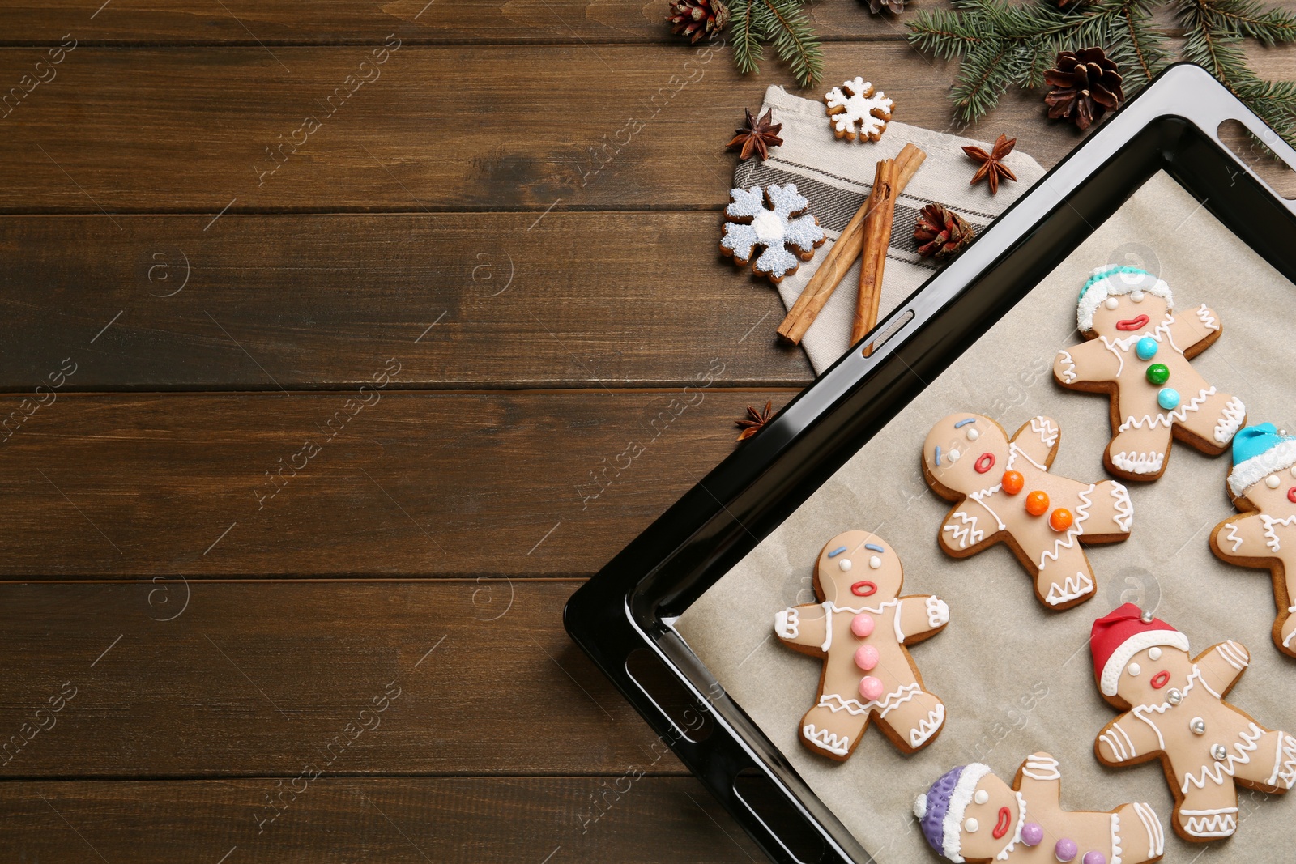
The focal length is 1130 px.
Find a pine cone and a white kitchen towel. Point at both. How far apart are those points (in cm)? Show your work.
Pine cone: at (1084, 87), depth: about 62.8 cm
White kitchen towel: at (848, 192), depth: about 64.1 cm
Offset in the image plane: about 14.1 cm
Depth offset = 64.1 - 62.8 = 1.3 cm
Distance = sqrt(offset in the image plane^2 + depth offset^2) = sqrt(14.1^2 + 1.3^2) = 14.2 cm
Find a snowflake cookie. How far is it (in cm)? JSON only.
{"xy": [770, 229], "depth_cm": 63.1}
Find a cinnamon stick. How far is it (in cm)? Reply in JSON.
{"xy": [841, 255], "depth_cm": 63.0}
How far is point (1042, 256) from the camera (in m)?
0.576
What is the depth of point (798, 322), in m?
0.627
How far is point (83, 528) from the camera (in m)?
0.639
